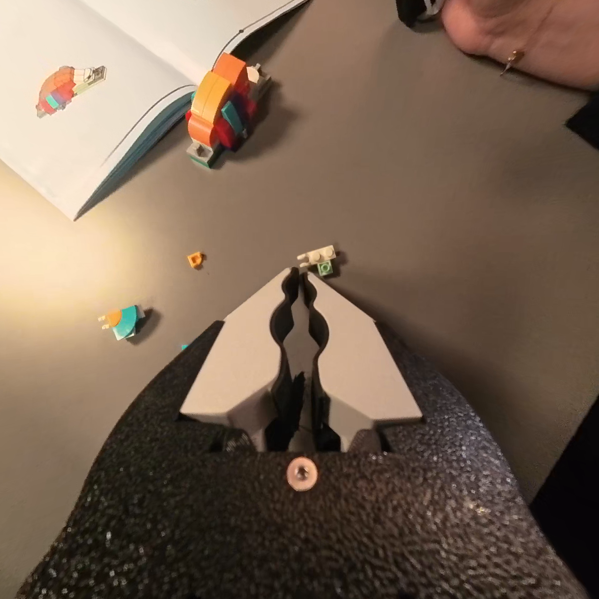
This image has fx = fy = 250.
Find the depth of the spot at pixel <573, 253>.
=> 15.8 centimetres
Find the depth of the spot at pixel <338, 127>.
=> 17.6 centimetres
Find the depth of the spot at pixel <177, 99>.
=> 16.4 centimetres
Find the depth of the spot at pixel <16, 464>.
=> 13.3 centimetres
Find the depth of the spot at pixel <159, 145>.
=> 17.2 centimetres
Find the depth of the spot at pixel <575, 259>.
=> 15.7 centimetres
